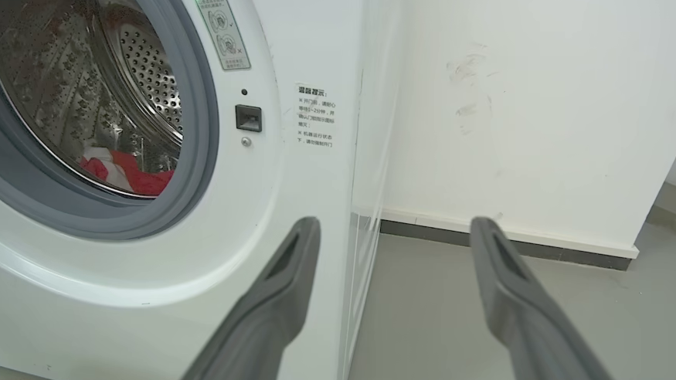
Along the camera's viewing axis, the white wall near (554, 87) is 31.4 in out.
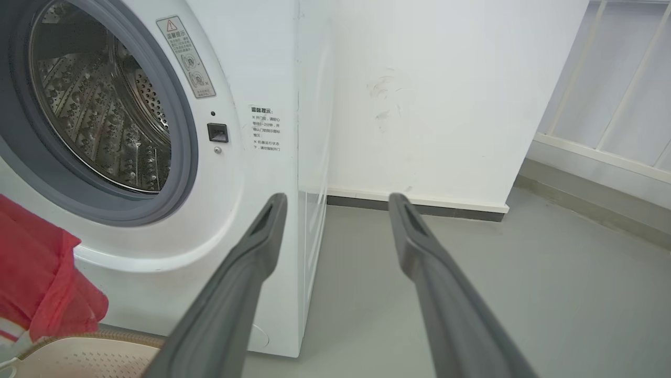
Along the camera's viewing axis, the white wall near (445, 95) is 31.8 in out.
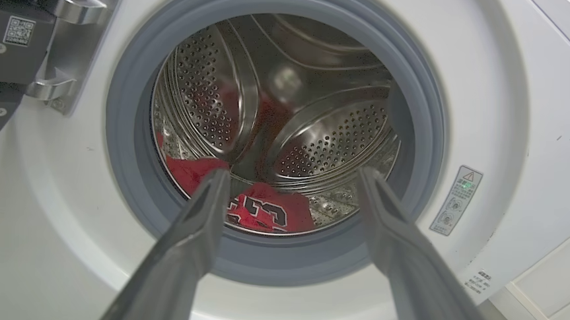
Along the camera's viewing axis, the point at (5, 185) is 13.3 in out.
